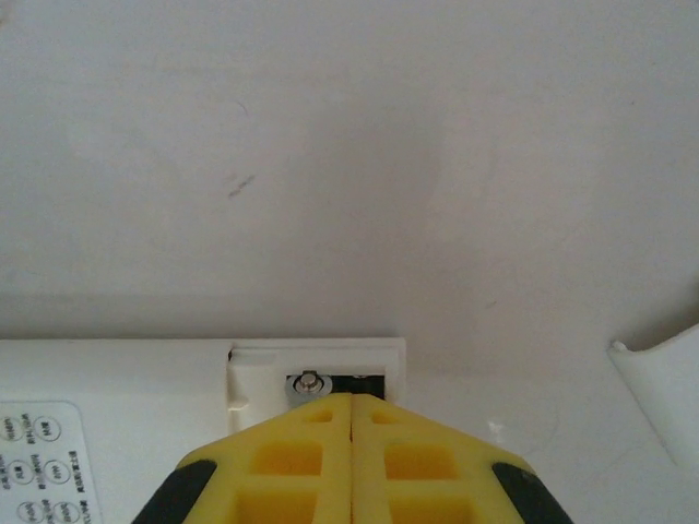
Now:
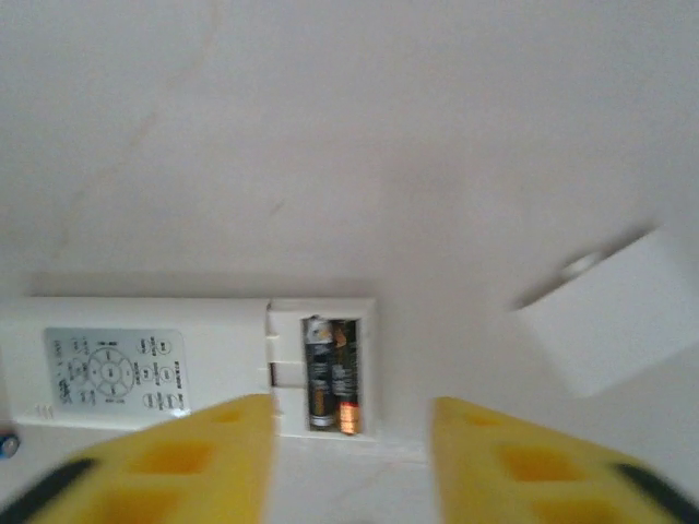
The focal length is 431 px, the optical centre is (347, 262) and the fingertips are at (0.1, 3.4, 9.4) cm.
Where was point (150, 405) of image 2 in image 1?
[30, 519]
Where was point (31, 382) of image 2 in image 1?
out of view
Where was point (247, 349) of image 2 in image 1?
[195, 428]
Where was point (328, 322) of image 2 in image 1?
[332, 378]
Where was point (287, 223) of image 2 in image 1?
[260, 213]
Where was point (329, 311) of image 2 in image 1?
[332, 361]
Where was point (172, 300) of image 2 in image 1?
[59, 349]
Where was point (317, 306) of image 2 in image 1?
[311, 352]
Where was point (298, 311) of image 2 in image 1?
[281, 363]
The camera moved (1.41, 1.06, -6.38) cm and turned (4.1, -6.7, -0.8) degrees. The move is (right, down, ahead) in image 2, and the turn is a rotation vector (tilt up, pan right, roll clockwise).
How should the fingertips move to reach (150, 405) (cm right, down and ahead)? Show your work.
In image 1: (30, 519)
Lens distortion: small
Without the rotation = (30, 519) rotated by (-4.1, 6.7, 0.8) degrees = (87, 537)
Parallax in y = 537 - 405 = 132 px
Pixels from centre = 537 - 262 = 275 px
Depth = (focal length * move down - pixels from centre * move ahead) / parallax = (431 * 1.06 - 275 * (-6.38)) / 132 = (456.86 - (-1754.5)) / 132 = 2211.36 / 132 = 16.8 cm
Right of the camera = (x - centre x) * depth / focal length = (150 - 347) * 16.8 / 431 = -7.7 cm
Down from the camera = (y - centre y) * depth / focal length = (405 - 262) * 16.8 / 431 = 5.6 cm
Offset = (right, down, depth) - fingertips = (-7.7, 5.6, 16.8) - (0.1, 3.4, 9.4) = (-7.8, 2.2, 7.4) cm
Between the fingers? no
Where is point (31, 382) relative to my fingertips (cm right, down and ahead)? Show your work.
In image 1: out of view, so can't triangulate
Depth by eye: about 17.5 cm
Right of the camera: about -13.0 cm
Down from the camera: about 5.0 cm
Offset = (right, down, depth) - fingertips = (-13.0, 5.0, 17.5) - (0.1, 3.4, 9.4) = (-13.1, 1.6, 8.1) cm
Between the fingers? no
